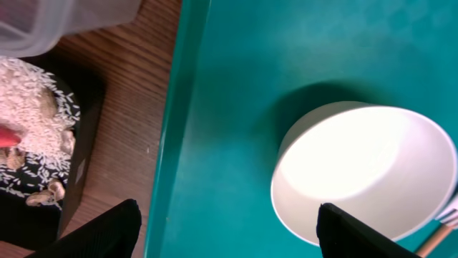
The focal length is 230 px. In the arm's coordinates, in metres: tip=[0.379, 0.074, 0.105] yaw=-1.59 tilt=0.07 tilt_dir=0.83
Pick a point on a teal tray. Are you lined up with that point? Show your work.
Teal tray: pixel (275, 57)
Spot straight below the gripper: (235, 118)
Gap right in the picture ≈ 0.029 m
Gap up in the picture ≈ 0.050 m
Picture right, in the arm's axes = (cos(yaw), sin(yaw)) = (cos(-1.59), sin(-1.59)) = (-0.019, -1.000)
Picture up, in the arm's axes = (-sin(yaw), cos(yaw)) = (1.000, -0.019)
Move = gap right · picture right + gap up · picture up = 0.029 · (-0.019, -1.000) + 0.050 · (1.000, -0.019) = (0.049, -0.030) m
Target = tip + move = (0.379, 0.074) + (0.049, -0.030) = (0.428, 0.044) m
Distance to move = √(0.049² + (-0.030)²) = 0.057 m
Lined up (within 0.02 m)? 0.057 ≥ 0.02, so no
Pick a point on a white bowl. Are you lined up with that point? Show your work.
White bowl: pixel (368, 160)
Spot straight below the gripper: (235, 118)
Gap right in the picture ≈ 0.113 m
Gap up in the picture ≈ -0.030 m
Picture right, in the arm's axes = (cos(yaw), sin(yaw)) = (cos(-1.59), sin(-1.59)) = (-0.019, -1.000)
Picture up, in the arm's axes = (-sin(yaw), cos(yaw)) = (1.000, -0.019)
Move = gap right · picture right + gap up · picture up = 0.113 · (-0.019, -1.000) + (-0.030) · (1.000, -0.019) = (-0.032, -0.112) m
Target = tip + move = (0.379, 0.074) + (-0.032, -0.112) = (0.347, -0.038) m
Distance to move = √((-0.032)² + (-0.112)²) = 0.116 m
Lined up (within 0.02 m)? 0.116 ≥ 0.02, so no
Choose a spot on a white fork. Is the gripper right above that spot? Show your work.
White fork: pixel (447, 217)
Spot straight below the gripper: (235, 118)
Gap right in the picture ≈ 0.201 m
Gap up in the picture ≈ -0.089 m
Picture right, in the arm's axes = (cos(yaw), sin(yaw)) = (cos(-1.59), sin(-1.59)) = (-0.019, -1.000)
Picture up, in the arm's axes = (-sin(yaw), cos(yaw)) = (1.000, -0.019)
Move = gap right · picture right + gap up · picture up = 0.201 · (-0.019, -1.000) + (-0.089) · (1.000, -0.019) = (-0.093, -0.199) m
Target = tip + move = (0.379, 0.074) + (-0.093, -0.199) = (0.286, -0.125) m
Distance to move = √((-0.093)² + (-0.199)²) = 0.220 m
Lined up (within 0.02 m)? 0.220 ≥ 0.02, so no
